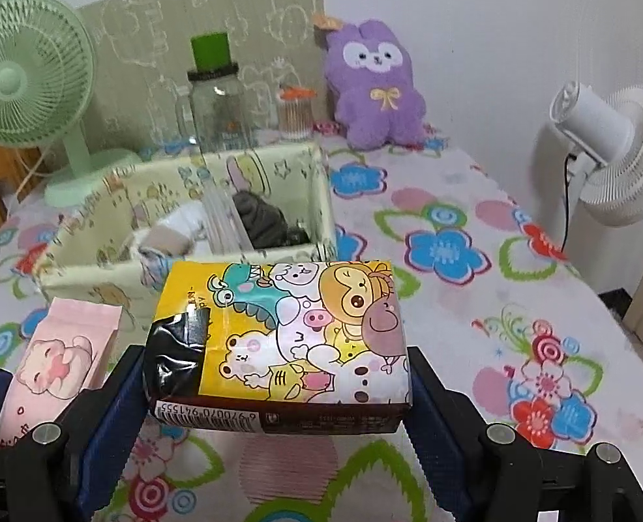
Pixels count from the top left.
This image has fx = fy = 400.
the depth at the table at pixel (x=473, y=311)? I need it in cm. Just the number.
29.8
the depth at the yellow cartoon tissue pack at pixel (x=284, y=337)? I need it in cm. Just the number.
10.6
the depth at the box at pixel (x=94, y=275)? I need it in cm. Just the number.
20.6
the depth at the spot at (x=599, y=360)? I need it in cm. Just the number.
24.5
the depth at the wipes at pixel (x=62, y=363)? I need it in cm. Just the number.
12.0
the depth at the spot at (x=47, y=207)? I need it in cm. Just the number.
49.9
How far is the spot at (x=117, y=91) from where the picture was taken? I need it in cm. Just the number.
57.6
Length of the straight line joining the table at pixel (x=473, y=311) and the box at pixel (x=94, y=275)? I need it in cm. Just the number.
26.8
